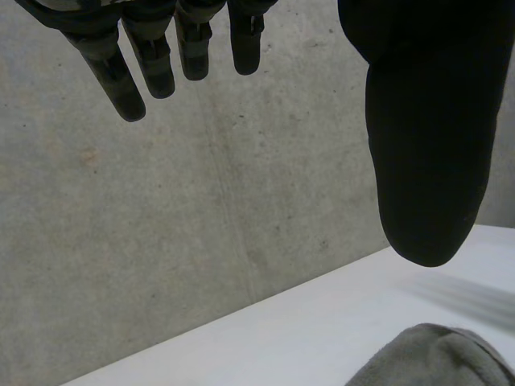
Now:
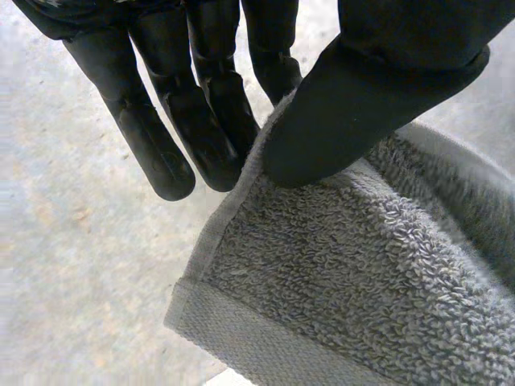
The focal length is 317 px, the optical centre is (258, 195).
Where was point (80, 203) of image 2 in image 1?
[89, 144]
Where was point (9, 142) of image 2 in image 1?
[24, 72]
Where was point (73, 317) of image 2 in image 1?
[72, 251]
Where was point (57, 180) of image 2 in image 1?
[69, 117]
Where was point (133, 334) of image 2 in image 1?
[126, 275]
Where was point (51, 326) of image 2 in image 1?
[51, 257]
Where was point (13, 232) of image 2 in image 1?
[22, 161]
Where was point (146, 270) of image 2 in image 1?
[146, 218]
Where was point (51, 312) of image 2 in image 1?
[51, 243]
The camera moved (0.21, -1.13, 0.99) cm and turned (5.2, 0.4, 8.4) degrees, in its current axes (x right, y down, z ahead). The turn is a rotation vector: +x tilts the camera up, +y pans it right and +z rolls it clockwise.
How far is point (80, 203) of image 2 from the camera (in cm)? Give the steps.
Match in image 1: (89, 144)
Lens distortion: small
With the camera's turn undone = (89, 144) rotated by (-5.2, -0.4, -8.4) degrees = (84, 198)
Parallax in y = 198 - 203 = -5 px, too small to triangulate
Depth: about 60.0 cm
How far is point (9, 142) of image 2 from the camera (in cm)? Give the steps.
Match in image 1: (24, 72)
Lens distortion: small
With the camera's turn undone = (24, 72) rotated by (-5.2, -0.4, -8.4) degrees = (13, 138)
Parallax in x = 13 - 9 = 4 px, too small to triangulate
Depth: about 56.9 cm
